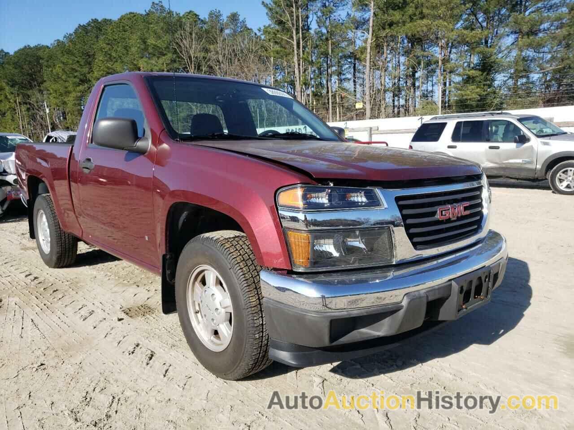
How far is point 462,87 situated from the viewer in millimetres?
31828

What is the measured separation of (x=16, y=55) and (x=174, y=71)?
91.3m

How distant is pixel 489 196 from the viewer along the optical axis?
9.80 feet

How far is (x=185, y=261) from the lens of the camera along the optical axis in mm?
2561

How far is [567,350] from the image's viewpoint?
2.80m

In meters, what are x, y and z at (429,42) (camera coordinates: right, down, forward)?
(13.01, -15.71, 39.03)

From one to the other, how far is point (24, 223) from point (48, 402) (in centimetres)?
668

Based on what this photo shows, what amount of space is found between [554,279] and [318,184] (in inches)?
129

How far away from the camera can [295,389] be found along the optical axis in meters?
2.46

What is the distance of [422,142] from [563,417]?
10.0 m

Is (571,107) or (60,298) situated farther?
(571,107)

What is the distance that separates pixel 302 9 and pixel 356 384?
4351 cm

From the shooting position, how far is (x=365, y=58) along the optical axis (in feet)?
126

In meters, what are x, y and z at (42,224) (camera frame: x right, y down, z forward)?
(-2.83, 0.11, 4.95)

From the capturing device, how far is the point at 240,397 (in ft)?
7.80

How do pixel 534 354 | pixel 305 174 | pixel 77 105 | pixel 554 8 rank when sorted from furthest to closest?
pixel 77 105
pixel 554 8
pixel 534 354
pixel 305 174

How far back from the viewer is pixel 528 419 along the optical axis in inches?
85.0

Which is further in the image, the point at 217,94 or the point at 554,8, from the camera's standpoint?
the point at 554,8

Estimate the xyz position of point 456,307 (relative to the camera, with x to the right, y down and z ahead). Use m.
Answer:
(0.87, 0.48, 2.20)

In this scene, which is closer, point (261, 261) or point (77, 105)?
point (261, 261)

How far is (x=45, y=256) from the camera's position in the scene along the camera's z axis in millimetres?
4930

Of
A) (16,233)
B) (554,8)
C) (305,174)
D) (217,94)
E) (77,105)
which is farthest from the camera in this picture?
(77,105)

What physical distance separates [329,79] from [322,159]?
4657cm
